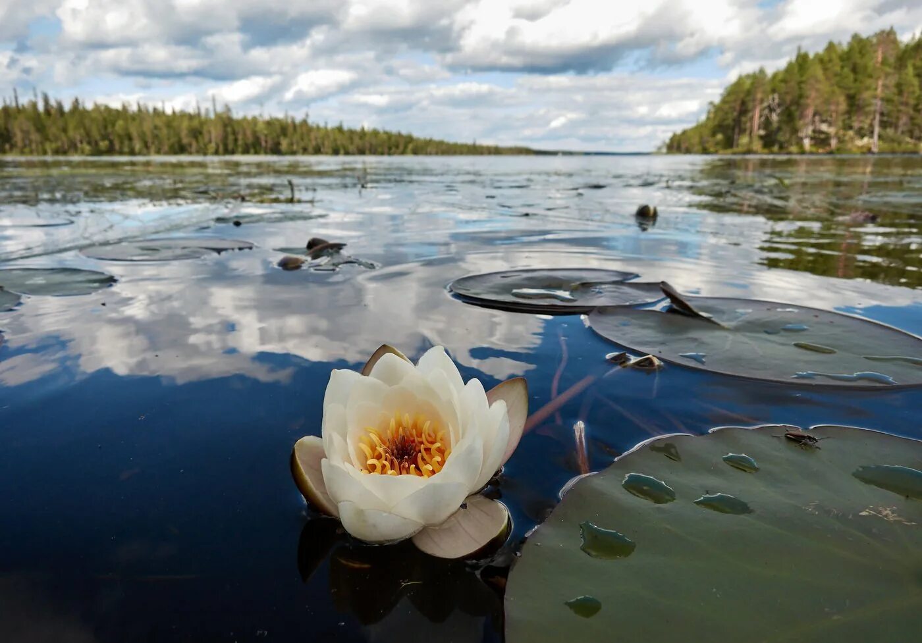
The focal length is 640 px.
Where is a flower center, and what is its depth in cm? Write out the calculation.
Pixel: (406, 447)
Edge pixels: (361, 449), (450, 445)
Span in pixels = sqrt((450 - 361)^2 + (449 - 445)^2) = 89 px
Physical span: about 3.7 cm
Depth = focal length * physical span / span in pixels = 640 * 3.7 / 89 = 26.6 cm
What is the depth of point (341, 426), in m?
0.261
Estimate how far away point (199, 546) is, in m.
0.263
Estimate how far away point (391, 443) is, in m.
0.265
